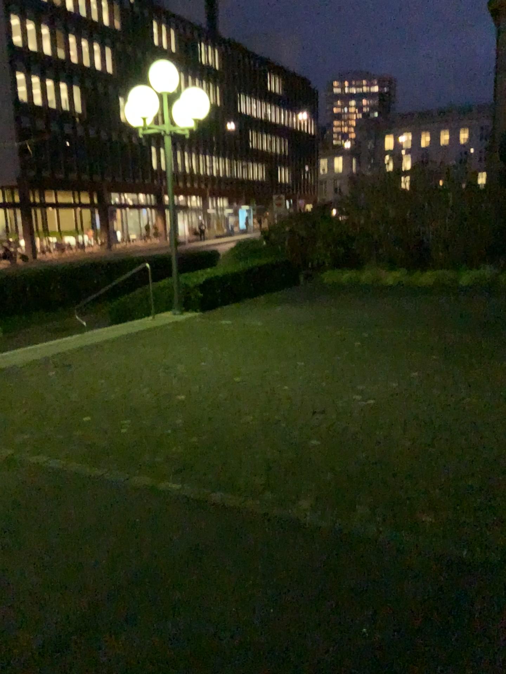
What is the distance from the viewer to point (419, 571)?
2.47 m

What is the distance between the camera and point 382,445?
3.80m

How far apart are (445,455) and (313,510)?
3.52ft

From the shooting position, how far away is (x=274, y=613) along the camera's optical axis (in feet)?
7.41

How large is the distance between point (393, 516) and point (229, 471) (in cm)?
105

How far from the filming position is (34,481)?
3.49m

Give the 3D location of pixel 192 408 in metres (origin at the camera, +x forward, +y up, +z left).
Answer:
(4.67, -0.65, 0.49)

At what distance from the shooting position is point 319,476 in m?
3.40

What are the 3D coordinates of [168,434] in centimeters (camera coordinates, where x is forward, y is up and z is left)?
(414, -77, 61)

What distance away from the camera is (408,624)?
2156 mm

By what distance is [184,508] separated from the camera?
310 centimetres

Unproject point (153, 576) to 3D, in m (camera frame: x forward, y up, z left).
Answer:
(2.53, -1.11, 0.45)

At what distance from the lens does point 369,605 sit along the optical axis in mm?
2266

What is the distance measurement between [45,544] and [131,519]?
0.45 m

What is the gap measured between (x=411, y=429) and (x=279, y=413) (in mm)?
1028

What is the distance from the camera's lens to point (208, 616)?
2264mm

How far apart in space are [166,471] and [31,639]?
1450 mm
